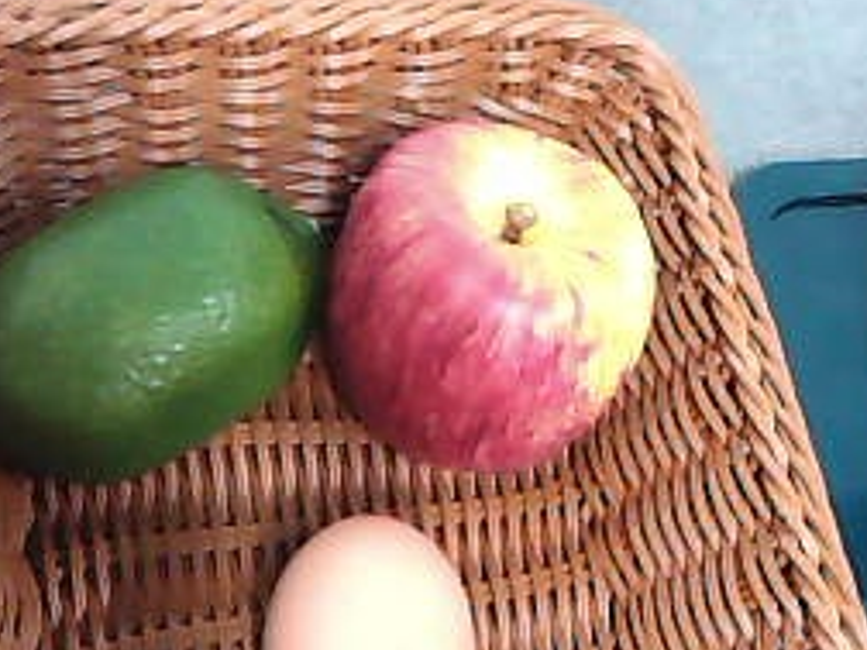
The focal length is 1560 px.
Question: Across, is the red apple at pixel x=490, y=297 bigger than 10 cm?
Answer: no

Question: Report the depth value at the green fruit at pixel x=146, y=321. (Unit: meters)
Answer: Depth: 0.309 m.

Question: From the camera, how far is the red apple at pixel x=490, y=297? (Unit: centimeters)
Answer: The red apple at pixel x=490, y=297 sits about 31.6 cm away.

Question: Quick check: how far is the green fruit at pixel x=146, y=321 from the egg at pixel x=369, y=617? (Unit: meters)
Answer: Looks like 0.074 m.

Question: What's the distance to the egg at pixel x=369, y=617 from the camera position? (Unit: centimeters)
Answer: Around 31.5 cm.

